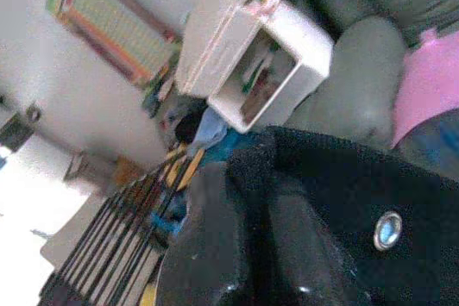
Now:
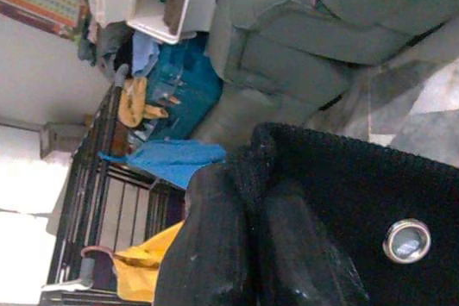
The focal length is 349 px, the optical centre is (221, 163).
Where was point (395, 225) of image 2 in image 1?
moved
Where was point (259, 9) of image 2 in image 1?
[337, 135]
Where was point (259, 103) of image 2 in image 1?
hidden
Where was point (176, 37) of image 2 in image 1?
[247, 128]
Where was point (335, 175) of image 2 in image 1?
on the gripper
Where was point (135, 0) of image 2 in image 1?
[222, 84]
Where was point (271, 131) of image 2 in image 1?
on the gripper
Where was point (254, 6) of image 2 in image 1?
[334, 131]
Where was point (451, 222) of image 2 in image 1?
on the gripper
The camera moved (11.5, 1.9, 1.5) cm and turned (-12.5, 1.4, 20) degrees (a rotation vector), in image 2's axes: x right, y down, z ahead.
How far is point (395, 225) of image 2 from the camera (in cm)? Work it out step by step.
Match in image 1: it moved, so can't triangulate
Depth by eye ~ 8.9 cm
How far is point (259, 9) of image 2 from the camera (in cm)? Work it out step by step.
Match in image 1: (337, 135)
Lens distortion: small
With the camera's turn undone = (337, 135) rotated by (12.5, -1.4, -20) degrees = (303, 19)
Shift in x = 303 - 259 = 44 px
Pixels from centre = 303 - 221 = 82 px
Depth = (focal length * move right - pixels from centre * move ahead) / shift = (349 * 11.5 - 82 * 1.5) / 44 = (4013.5 - 123) / 44 = 3890.5 / 44 = 88.4 cm
